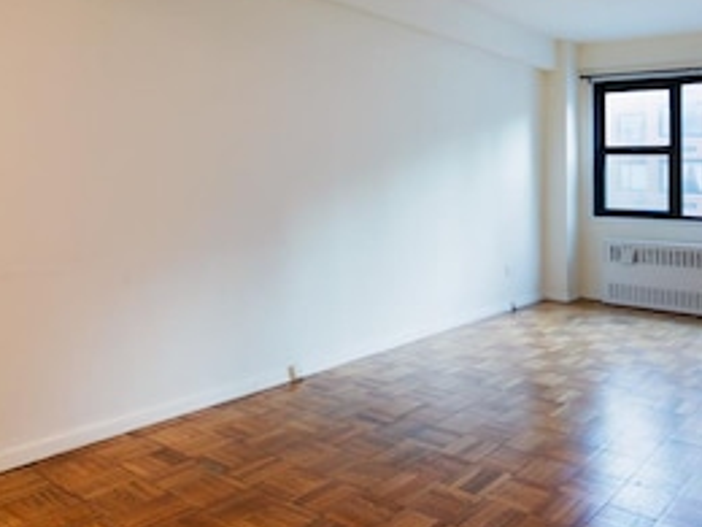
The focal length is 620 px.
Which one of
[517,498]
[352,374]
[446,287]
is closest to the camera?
[517,498]

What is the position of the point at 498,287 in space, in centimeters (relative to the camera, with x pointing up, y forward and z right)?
(-21, 544, 134)

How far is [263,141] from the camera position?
12.4ft

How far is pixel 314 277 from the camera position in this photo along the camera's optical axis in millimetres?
4113

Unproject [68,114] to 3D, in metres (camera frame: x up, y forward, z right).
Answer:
(0.68, 3.16, -1.13)

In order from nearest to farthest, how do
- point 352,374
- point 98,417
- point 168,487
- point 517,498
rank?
point 517,498 < point 168,487 < point 98,417 < point 352,374

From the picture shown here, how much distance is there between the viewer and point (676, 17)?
14.0 ft

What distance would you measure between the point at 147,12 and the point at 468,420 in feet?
8.25

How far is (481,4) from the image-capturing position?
15.0 ft

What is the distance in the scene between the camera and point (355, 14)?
160 inches

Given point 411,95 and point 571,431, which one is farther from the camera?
point 411,95

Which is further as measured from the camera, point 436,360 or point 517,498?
point 436,360

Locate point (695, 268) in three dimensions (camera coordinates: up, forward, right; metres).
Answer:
(-0.08, 4.72, 2.90)

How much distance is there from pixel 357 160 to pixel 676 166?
2.96 meters

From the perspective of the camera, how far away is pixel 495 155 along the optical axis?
17.2 ft

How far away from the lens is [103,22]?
3.19 meters

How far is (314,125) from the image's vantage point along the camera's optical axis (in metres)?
3.98

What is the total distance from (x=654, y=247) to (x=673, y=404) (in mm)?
2327

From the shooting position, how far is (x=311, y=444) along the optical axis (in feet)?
10.3

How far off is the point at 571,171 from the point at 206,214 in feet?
11.3

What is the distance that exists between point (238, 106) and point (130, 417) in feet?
5.30

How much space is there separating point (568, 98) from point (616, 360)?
2.72 m

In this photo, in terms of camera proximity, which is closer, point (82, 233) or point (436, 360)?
point (82, 233)
